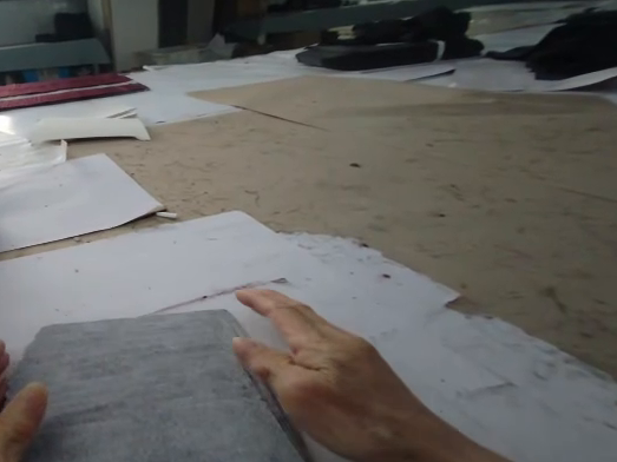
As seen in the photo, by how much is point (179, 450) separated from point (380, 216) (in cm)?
37.6

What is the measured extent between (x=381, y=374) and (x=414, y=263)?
0.215 m

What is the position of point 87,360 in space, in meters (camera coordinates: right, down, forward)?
(-0.138, 0.124, 0.234)

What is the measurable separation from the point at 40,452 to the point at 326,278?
0.283 m

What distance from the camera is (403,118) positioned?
0.851 meters

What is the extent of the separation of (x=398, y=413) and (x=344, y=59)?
1390 mm

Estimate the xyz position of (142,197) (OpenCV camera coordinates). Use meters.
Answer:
(-0.197, -0.061, 0.478)

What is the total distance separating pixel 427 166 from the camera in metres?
0.652

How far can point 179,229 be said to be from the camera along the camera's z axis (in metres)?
0.426

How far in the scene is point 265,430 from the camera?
225 mm

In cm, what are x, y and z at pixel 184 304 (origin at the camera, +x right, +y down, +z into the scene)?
(-9.2, 8.3, 31.7)

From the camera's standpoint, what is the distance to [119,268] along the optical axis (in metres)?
0.344

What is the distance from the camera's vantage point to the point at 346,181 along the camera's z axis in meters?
0.586

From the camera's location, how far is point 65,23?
10.246 ft

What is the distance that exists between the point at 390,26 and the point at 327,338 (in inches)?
62.05

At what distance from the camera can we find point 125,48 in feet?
10.362

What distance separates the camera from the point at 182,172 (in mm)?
575

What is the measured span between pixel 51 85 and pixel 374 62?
3.294 ft
